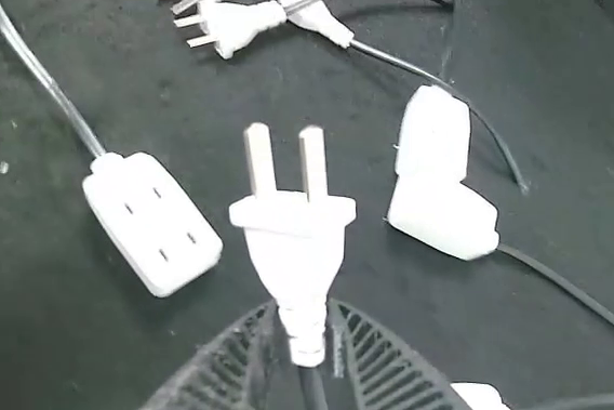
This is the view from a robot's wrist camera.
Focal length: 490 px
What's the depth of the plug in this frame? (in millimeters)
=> approx. 108 millimetres
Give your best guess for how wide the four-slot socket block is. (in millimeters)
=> approx. 32 millimetres
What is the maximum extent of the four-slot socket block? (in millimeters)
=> approx. 59 millimetres
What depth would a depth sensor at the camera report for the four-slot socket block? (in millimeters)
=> approx. 183 millimetres
